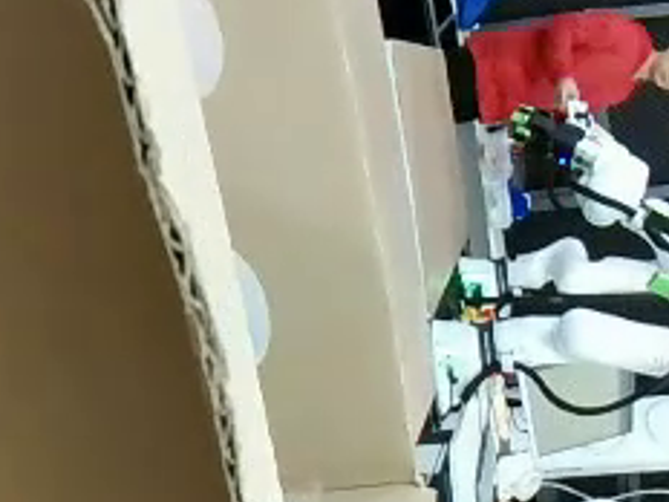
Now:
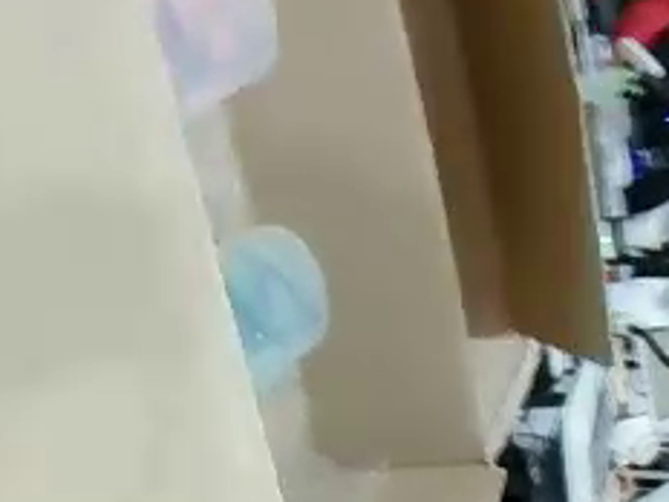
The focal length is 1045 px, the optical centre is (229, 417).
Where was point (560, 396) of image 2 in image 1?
[447, 433]
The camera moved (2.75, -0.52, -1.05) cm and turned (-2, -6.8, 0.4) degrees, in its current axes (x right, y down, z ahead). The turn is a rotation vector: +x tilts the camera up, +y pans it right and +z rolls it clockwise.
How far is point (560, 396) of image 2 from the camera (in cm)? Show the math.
Match in image 1: (447, 433)
Lens distortion: too large to triangulate
Depth by eye ~ 236.8 cm
